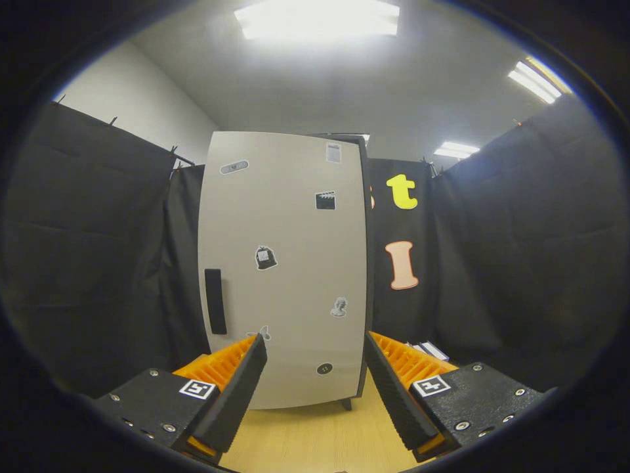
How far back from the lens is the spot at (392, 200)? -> 1.277 m
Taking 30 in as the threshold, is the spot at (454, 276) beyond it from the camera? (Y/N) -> Y
